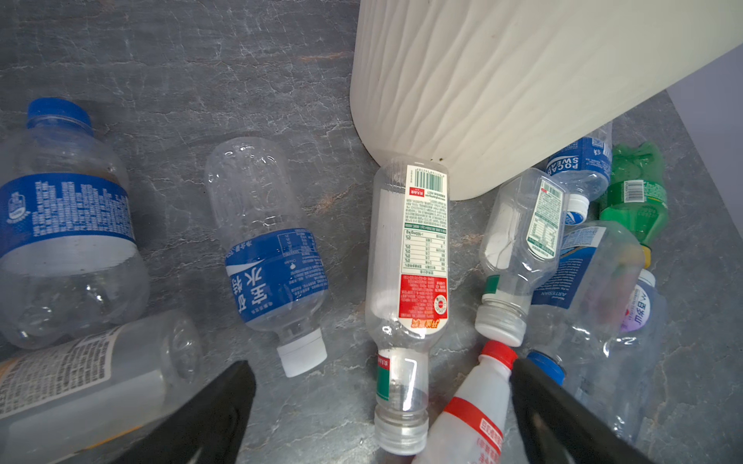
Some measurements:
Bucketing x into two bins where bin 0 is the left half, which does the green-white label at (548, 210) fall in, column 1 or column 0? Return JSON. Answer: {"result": "column 1"}
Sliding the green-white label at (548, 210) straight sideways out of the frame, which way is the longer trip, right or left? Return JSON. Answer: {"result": "left"}
